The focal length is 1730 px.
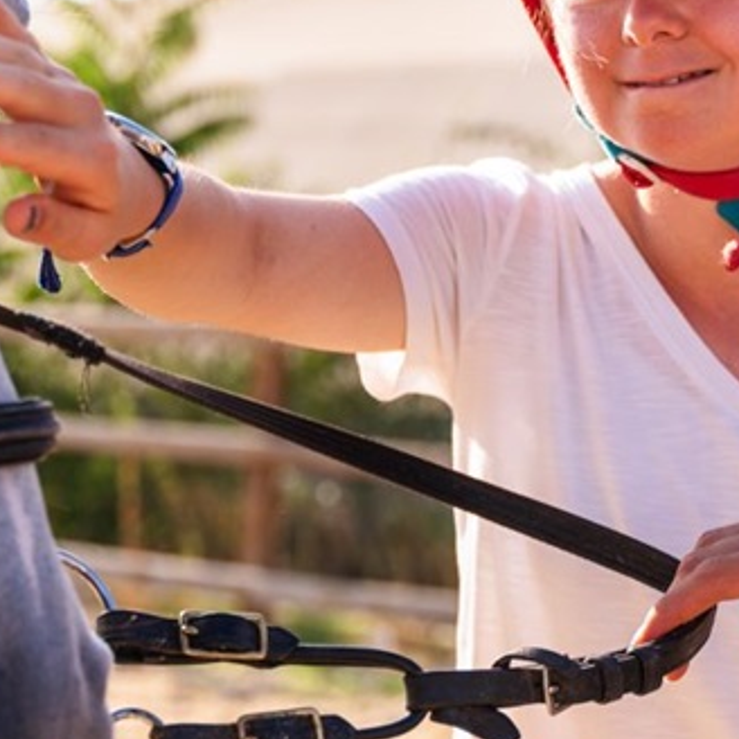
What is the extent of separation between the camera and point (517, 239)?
89.5 inches

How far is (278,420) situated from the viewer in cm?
215

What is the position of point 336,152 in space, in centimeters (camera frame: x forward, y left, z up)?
(3220, 61, 407)

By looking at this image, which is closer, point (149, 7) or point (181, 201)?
point (181, 201)

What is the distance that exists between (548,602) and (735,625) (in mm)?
231

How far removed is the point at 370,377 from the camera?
2394 millimetres

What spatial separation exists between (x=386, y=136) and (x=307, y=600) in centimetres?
2563

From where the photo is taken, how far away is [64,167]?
5.54 ft

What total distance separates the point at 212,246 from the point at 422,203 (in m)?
0.31

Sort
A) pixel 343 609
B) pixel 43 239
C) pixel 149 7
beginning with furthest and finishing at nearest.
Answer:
pixel 149 7
pixel 343 609
pixel 43 239

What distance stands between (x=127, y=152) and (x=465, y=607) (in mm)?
843

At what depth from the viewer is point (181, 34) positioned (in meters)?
14.4

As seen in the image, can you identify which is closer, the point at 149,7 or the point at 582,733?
the point at 582,733

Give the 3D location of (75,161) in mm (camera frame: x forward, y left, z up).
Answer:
(1699, 291, 207)

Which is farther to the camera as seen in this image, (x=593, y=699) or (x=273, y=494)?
(x=273, y=494)

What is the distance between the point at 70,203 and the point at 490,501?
23.9 inches

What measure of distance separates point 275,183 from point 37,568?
12681 millimetres

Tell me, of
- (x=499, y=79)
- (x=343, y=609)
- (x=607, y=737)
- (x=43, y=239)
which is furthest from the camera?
(x=499, y=79)

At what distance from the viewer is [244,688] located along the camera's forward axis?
7.15m

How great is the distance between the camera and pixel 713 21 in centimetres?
204

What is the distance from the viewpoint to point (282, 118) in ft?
122

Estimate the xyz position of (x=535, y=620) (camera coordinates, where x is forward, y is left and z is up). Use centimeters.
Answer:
(221, -21, -32)

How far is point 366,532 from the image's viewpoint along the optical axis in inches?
433
